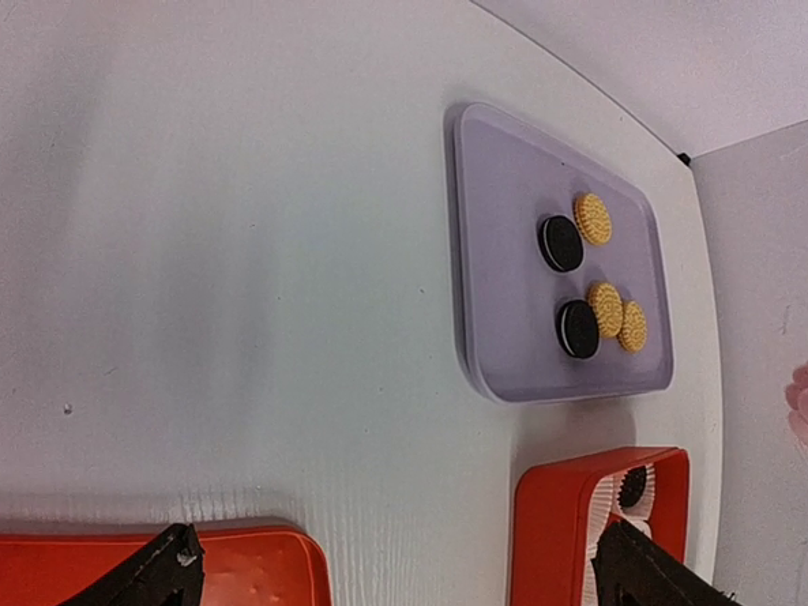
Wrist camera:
how far is the golden cookie near 590,211 away from the gripper tips
I need it in meters.
=> Around 0.365 meters.
What two moves in the plane normal to the approach direction would put the TCP in line with the purple tray near 519,176? I need it in meters.
=> Right by 0.094 meters, up by 0.042 meters.
How far does the camera sit from the purple tray near 519,176? I need it in meters.
=> Around 0.345 meters.
